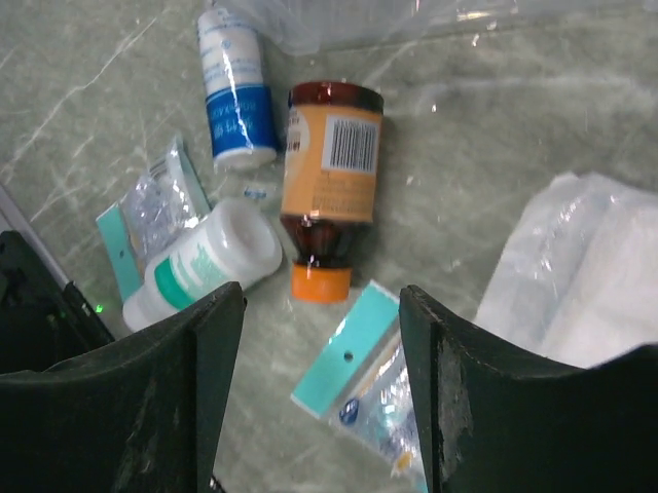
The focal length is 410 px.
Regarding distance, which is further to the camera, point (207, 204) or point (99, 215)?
point (99, 215)

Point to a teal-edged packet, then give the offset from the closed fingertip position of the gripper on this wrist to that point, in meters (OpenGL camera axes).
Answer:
(350, 354), offset (0.010, -0.039, -0.054)

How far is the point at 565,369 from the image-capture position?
7.1 centimetres

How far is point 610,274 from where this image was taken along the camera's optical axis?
15.8 centimetres

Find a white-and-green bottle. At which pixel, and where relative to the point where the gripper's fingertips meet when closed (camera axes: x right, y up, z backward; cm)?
(205,267), offset (-6.3, 0.5, -5.2)

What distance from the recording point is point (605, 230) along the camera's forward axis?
162 millimetres

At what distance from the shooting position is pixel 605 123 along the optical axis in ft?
0.545

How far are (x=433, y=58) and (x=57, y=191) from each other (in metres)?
0.304

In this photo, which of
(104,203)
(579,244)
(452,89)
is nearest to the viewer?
(579,244)

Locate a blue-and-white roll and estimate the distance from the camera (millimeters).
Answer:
[236, 92], 208 millimeters

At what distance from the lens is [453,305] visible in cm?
19.5

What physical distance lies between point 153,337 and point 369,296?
121mm

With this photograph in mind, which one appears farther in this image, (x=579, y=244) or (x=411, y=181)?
(x=411, y=181)

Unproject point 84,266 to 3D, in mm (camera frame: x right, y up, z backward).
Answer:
(-195, -18, -311)

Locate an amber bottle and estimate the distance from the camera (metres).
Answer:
[335,168], 0.174 metres

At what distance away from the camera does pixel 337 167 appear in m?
0.174

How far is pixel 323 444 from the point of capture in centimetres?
22.7

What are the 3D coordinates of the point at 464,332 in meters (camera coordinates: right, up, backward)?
(0.030, -0.021, -0.096)

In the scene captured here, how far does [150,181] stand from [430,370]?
0.220 metres

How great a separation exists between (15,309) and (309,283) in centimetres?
24.8

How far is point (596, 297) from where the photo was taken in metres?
0.160
